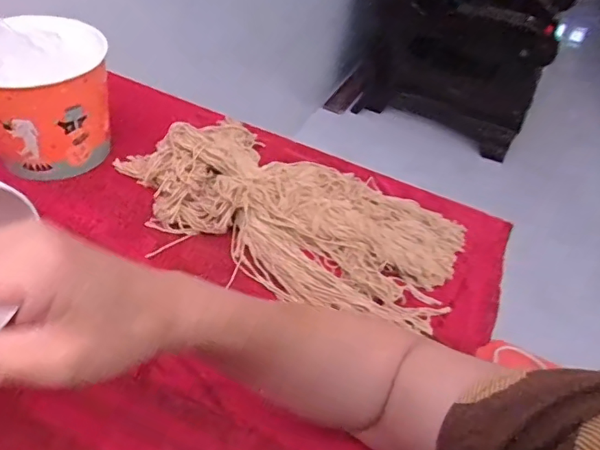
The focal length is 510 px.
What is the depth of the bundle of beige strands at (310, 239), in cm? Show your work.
Edges: (117, 159), (450, 310)
Physical size ~ 40.7 cm
Size in the image = sqrt((450 - 117)**2 + (310 - 159)**2) = 366 px
Distance from the camera = focal length * physical size / size in the image = 510 * 40.7 / 366 = 56.7 cm
